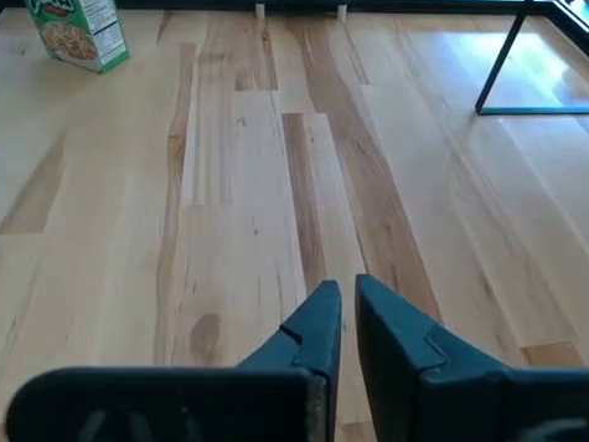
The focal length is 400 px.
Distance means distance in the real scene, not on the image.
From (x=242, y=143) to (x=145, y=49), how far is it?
7.72 inches

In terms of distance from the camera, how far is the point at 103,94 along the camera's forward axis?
39.8cm

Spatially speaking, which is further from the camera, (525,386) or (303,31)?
(303,31)

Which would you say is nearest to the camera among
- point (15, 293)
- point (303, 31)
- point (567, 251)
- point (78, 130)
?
point (15, 293)

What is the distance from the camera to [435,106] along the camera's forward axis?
0.414m

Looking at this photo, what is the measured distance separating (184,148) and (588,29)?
549 millimetres

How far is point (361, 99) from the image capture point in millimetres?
414

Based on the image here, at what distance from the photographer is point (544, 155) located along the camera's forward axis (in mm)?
373

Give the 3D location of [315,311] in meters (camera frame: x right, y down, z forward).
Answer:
(0.004, 0.018, 0.081)

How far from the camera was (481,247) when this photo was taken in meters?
0.302

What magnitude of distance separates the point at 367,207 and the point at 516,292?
0.123 metres

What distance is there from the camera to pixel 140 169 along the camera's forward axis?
1.106ft

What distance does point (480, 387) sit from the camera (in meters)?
0.041

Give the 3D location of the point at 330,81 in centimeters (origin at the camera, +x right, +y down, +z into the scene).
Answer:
(3.9, -15.0, 43.3)

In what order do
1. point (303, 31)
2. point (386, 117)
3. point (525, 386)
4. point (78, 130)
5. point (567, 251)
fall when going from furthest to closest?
point (303, 31), point (386, 117), point (78, 130), point (567, 251), point (525, 386)

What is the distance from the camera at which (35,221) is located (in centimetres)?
29.9

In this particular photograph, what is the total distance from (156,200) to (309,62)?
0.811 feet

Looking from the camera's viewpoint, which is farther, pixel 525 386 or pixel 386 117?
pixel 386 117

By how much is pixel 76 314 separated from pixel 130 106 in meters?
0.217

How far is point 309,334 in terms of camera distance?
2.76 inches

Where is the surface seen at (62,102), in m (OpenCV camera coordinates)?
(-0.219, -0.112, 0.388)

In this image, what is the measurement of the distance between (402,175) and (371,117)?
0.269ft

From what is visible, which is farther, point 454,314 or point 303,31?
point 303,31
